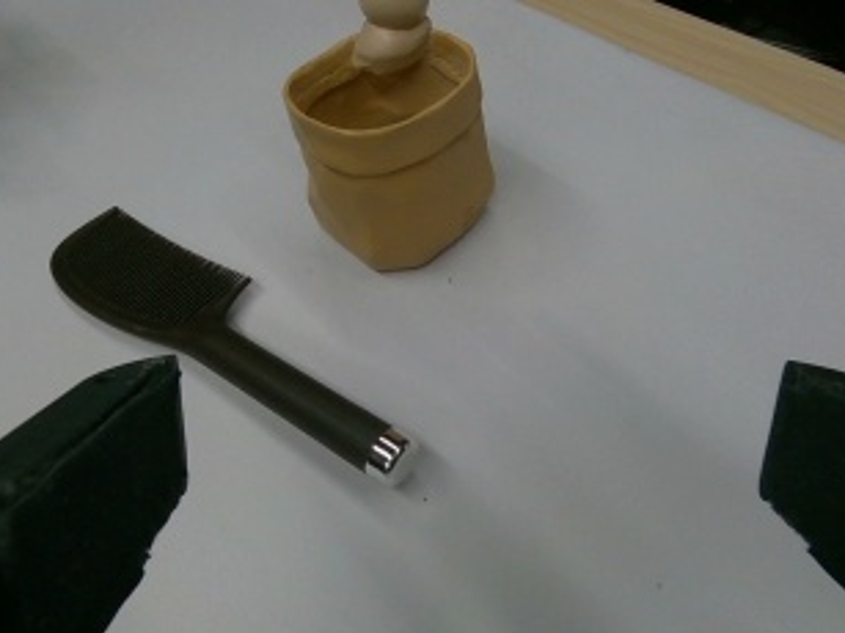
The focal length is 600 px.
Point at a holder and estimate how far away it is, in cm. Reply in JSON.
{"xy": [392, 144], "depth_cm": 21.6}
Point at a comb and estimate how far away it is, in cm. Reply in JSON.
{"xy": [202, 323], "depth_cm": 25.1}
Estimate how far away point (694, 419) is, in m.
0.219
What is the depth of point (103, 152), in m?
0.346
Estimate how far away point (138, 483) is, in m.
0.077
